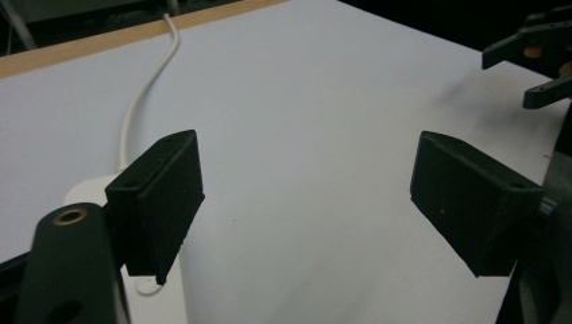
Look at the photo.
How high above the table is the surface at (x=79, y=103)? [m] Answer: 0.000 m
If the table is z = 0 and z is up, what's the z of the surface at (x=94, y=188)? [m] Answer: 0.033 m
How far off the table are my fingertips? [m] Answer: 0.120 m
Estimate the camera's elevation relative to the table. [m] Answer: 0.199 m
